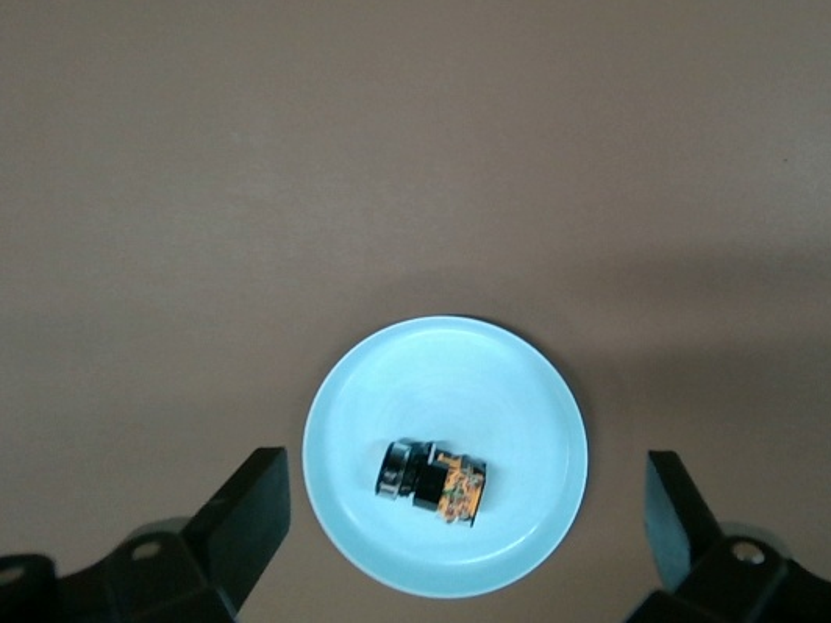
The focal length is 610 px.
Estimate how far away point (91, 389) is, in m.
0.418
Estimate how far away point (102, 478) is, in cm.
41.9
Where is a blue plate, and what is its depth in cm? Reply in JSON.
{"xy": [453, 381], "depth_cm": 40.6}
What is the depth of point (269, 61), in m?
0.408
